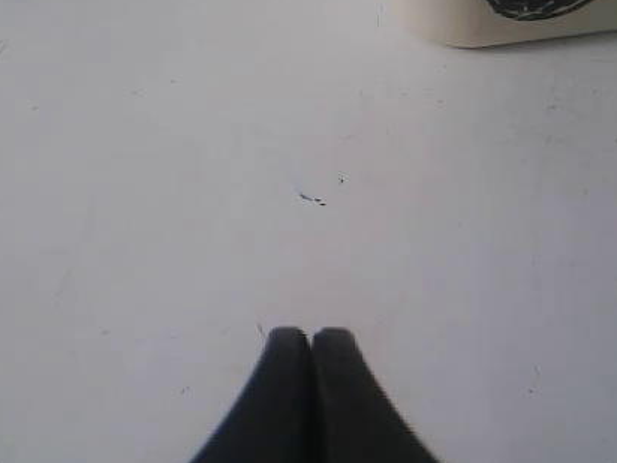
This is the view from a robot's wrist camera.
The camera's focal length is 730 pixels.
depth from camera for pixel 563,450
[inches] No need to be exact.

about 9 in

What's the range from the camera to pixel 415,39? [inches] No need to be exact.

about 15 in

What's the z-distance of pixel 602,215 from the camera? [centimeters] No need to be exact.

about 29 cm

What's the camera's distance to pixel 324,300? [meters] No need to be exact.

about 0.28 m

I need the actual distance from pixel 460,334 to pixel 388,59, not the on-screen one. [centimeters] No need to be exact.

about 17 cm

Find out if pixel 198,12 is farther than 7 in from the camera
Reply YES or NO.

YES

